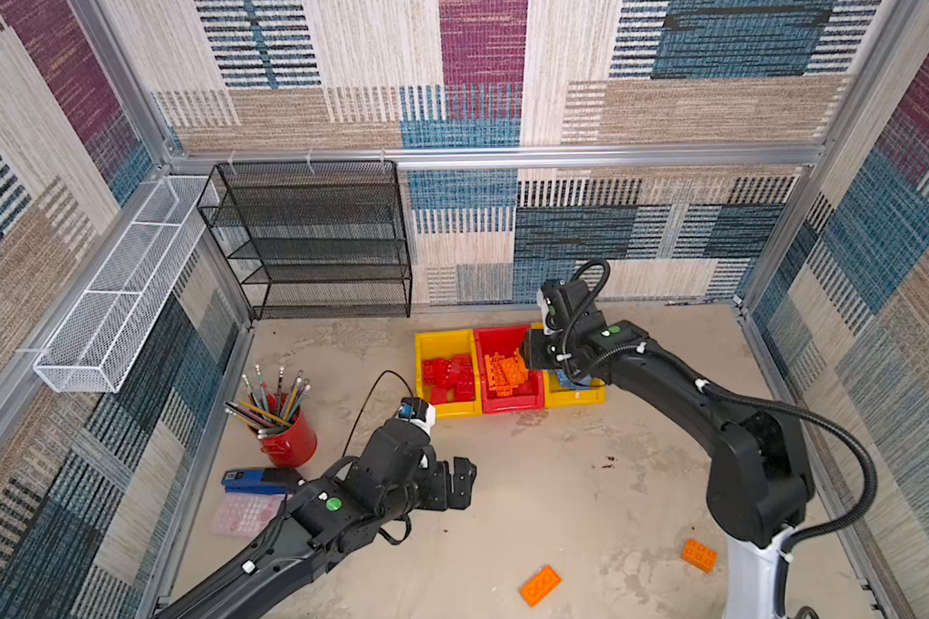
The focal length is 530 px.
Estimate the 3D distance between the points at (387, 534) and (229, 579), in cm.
19.7
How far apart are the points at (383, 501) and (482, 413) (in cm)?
43.9
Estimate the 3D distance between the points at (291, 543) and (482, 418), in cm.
54.5
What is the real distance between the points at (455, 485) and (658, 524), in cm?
41.7
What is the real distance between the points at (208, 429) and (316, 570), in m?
0.712
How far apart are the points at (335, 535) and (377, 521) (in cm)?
5.7
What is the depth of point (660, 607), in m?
0.821
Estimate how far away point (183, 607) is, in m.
0.448
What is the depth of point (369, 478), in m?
0.577
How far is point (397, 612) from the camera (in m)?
0.817
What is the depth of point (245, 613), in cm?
45.9
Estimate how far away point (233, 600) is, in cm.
46.0
